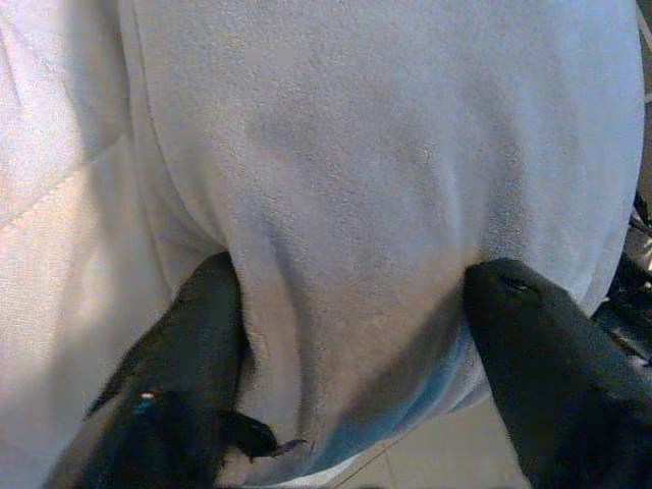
distance from camera to the spot at pixel (x=366, y=142)? Roughly is fine.
79 mm
distance from camera to the grey pillow @ (x=367, y=153)? Roughly is fine.
79 mm
distance from camera to the spot at pixel (x=309, y=188)? Roughly is fine.
77 mm
distance from camera to the spot at pixel (x=212, y=128)? Roughly is fine.
73 mm
distance from camera to the spot at pixel (x=286, y=234)? Roughly is fine.
78 mm
distance from camera to the spot at pixel (x=290, y=143)? Roughly is fine.
75 mm
